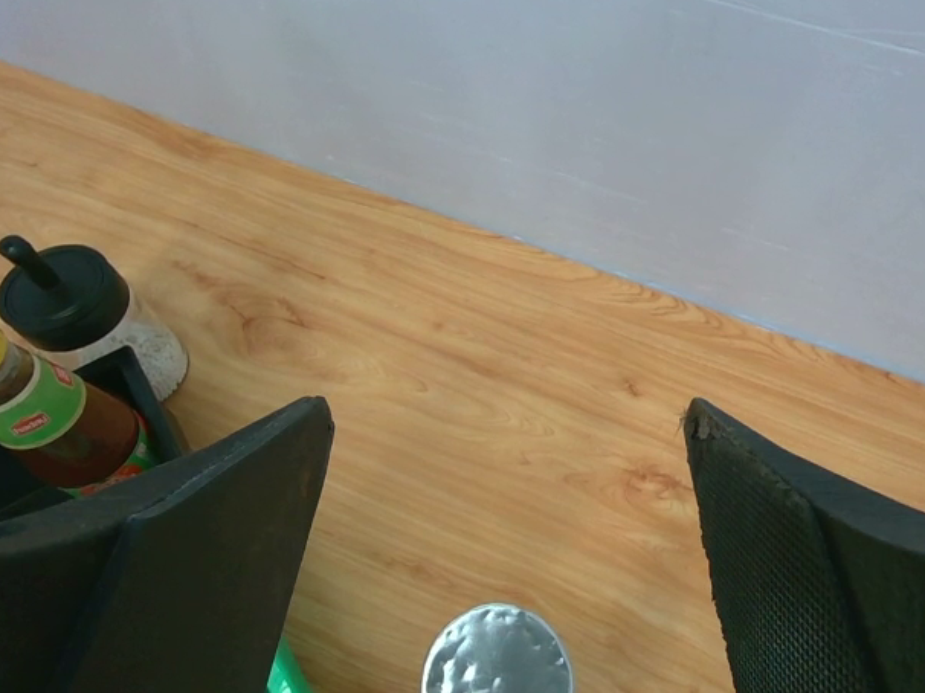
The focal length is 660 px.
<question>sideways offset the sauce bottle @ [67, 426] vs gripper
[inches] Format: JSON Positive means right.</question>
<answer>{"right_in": -8.3}</answer>
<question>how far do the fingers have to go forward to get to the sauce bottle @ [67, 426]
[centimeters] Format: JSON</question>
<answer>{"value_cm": 8.1}</answer>
